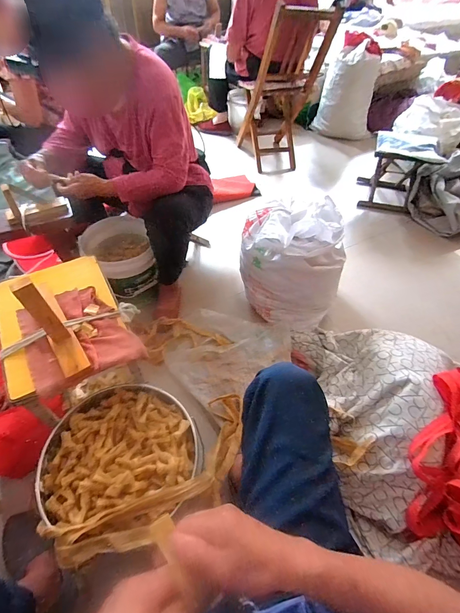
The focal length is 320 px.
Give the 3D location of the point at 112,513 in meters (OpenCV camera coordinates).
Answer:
(-0.199, 0.349, 0.539)

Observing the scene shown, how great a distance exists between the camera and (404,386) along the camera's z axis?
2.745 feet

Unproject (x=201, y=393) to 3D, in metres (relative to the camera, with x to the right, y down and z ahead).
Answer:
(-0.091, 0.276, 1.016)

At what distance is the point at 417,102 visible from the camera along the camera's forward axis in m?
2.02

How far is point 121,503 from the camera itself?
0.55m

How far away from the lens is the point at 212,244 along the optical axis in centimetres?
150.1

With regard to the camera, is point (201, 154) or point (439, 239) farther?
point (439, 239)

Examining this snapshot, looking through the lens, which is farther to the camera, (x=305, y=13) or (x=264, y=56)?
(x=264, y=56)

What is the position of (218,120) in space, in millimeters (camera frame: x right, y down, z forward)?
(-84, -1341, 2313)

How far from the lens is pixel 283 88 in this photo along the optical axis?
174.0 cm

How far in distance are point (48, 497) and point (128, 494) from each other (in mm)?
155

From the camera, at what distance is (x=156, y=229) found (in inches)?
40.12

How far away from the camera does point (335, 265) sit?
1022mm

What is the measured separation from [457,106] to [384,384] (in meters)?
2.01

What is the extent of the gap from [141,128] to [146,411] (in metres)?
0.79

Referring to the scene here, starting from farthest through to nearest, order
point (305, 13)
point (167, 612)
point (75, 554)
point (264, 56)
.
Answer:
point (264, 56) → point (305, 13) → point (75, 554) → point (167, 612)

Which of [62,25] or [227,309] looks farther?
[227,309]

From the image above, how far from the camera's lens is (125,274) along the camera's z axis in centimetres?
113.4

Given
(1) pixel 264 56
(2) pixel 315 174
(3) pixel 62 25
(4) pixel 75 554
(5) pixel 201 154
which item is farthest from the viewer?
(2) pixel 315 174

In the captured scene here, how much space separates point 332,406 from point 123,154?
0.99m

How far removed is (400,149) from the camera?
1.55m

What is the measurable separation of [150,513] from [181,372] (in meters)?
0.54

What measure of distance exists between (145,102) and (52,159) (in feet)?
1.25
